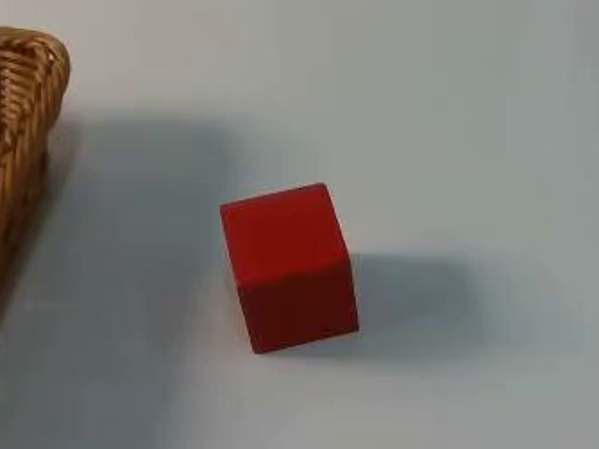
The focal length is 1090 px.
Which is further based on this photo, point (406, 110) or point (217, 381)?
point (406, 110)

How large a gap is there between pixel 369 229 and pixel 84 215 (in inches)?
5.77

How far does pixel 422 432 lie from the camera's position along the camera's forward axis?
0.45 m

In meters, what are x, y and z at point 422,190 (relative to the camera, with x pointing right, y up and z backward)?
(0.063, 0.017, -0.553)

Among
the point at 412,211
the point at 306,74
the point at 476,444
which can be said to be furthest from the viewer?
the point at 306,74

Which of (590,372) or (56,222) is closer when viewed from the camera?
(590,372)

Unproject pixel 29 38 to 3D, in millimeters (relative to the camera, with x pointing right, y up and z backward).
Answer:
(-134, 93, -568)

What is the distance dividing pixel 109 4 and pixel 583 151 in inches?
12.29

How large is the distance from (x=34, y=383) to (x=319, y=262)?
14.3 centimetres

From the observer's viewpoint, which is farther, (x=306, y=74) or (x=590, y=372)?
(x=306, y=74)

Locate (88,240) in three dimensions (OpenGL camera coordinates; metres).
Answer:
(-0.105, -0.008, -0.556)

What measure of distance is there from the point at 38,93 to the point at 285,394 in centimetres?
19.4

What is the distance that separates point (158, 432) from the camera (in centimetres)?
47.1

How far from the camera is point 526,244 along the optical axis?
52.0 centimetres

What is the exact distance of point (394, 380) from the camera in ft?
1.55

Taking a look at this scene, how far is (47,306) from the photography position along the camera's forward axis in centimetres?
52.9

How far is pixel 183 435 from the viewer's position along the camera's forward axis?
0.47 m

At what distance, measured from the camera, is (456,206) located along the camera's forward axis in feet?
1.78

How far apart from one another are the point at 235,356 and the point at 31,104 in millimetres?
159

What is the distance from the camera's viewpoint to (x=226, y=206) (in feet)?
1.60

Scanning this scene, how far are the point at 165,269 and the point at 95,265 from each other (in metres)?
0.04

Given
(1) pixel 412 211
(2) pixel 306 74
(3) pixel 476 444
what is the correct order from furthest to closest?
(2) pixel 306 74 → (1) pixel 412 211 → (3) pixel 476 444

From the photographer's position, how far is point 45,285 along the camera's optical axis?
21.18 inches
